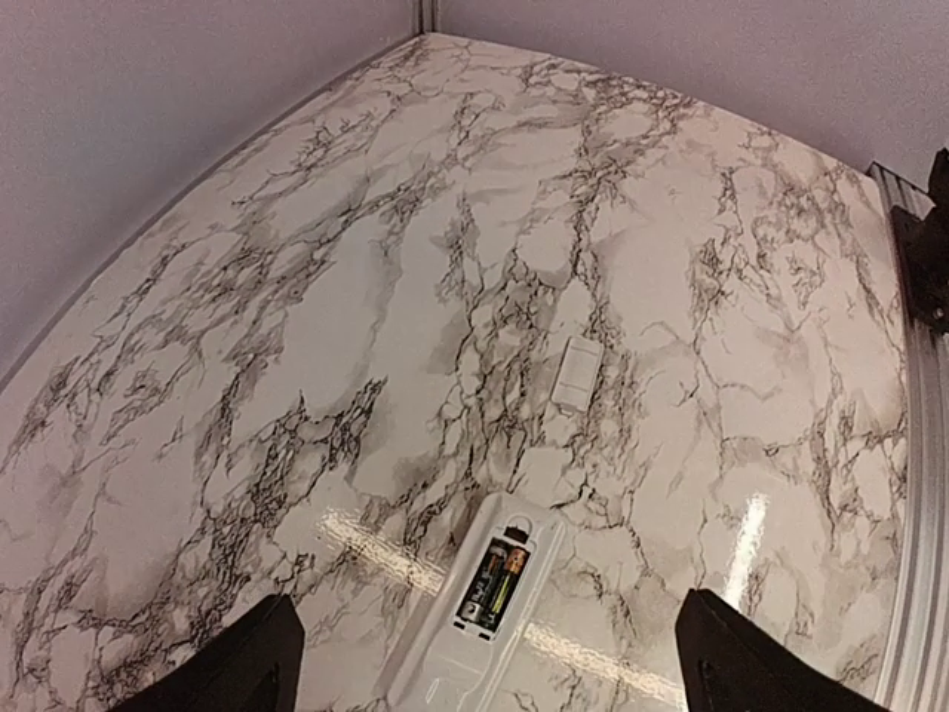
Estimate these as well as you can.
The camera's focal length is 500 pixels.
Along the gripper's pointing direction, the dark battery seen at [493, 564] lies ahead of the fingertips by 12 cm.
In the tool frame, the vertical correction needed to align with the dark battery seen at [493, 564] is 10 cm down.
